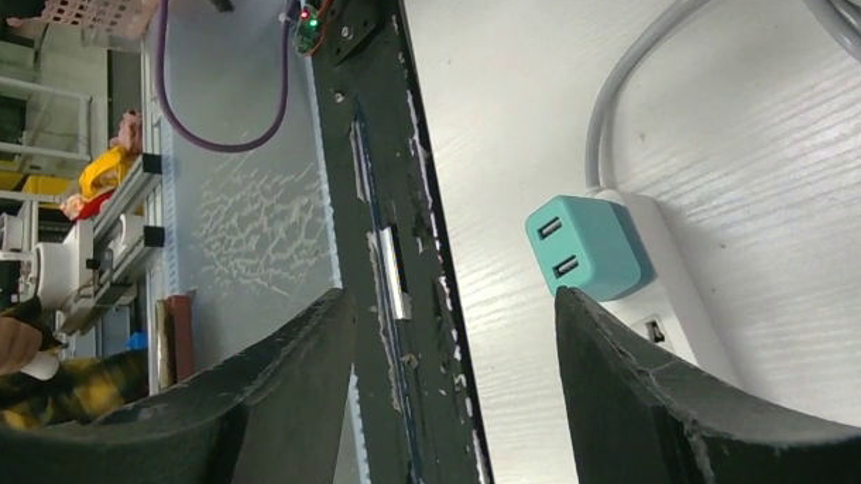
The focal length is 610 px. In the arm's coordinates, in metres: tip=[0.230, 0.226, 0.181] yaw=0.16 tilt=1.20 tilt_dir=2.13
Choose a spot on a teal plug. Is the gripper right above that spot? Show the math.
Teal plug: pixel (583, 237)
Where the gripper would land: (730, 307)
Gap right in the image ≈ -0.027 m
Gap up in the image ≈ 0.028 m
Image right, in the arm's axes = (cos(yaw), sin(yaw)) = (cos(0.16), sin(0.16)) = (0.987, 0.159)
Image up, in the arm's axes = (-sin(yaw), cos(yaw)) = (-0.159, 0.987)
Move = gap right × image right + gap up × image up = -0.027 × (0.987, 0.159) + 0.028 × (-0.159, 0.987) = (-0.031, 0.023) m
Target = tip + move = (0.230, 0.226) + (-0.031, 0.023) = (0.199, 0.249) m
Distance to move = √((-0.031)² + 0.023²) = 0.039 m
Lined up (within 0.02 m)? 0.039 ≥ 0.02, so no
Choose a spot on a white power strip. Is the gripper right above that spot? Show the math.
White power strip: pixel (662, 312)
Where the gripper would land: (730, 307)
Gap right in the image ≈ -0.018 m
Gap up in the image ≈ -0.002 m
Image right, in the arm's axes = (cos(yaw), sin(yaw)) = (cos(0.16), sin(0.16)) = (0.987, 0.159)
Image up, in the arm's axes = (-sin(yaw), cos(yaw)) = (-0.159, 0.987)
Move = gap right × image right + gap up × image up = -0.018 × (0.987, 0.159) + (-0.002) × (-0.159, 0.987) = (-0.017, -0.005) m
Target = tip + move = (0.230, 0.226) + (-0.017, -0.005) = (0.213, 0.221) m
Distance to move = √((-0.017)² + (-0.005)²) = 0.018 m
Lined up (within 0.02 m)? 0.018 < 0.02, so yes
